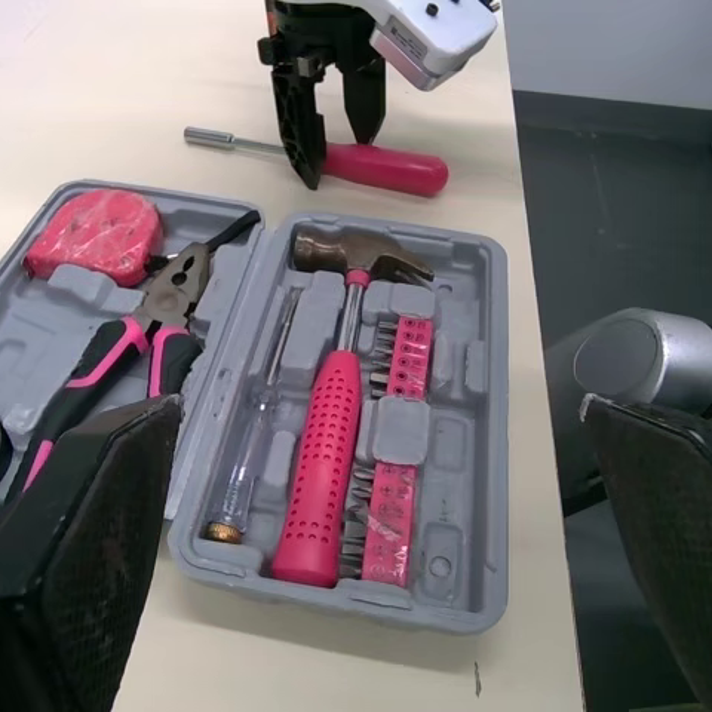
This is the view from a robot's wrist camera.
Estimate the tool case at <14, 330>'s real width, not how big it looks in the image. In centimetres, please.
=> Around 13.4 cm
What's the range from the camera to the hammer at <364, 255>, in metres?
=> Around 0.295 m
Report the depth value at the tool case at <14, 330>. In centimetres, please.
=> Around 27.3 cm
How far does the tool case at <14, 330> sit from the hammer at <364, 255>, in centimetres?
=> Around 17.1 cm
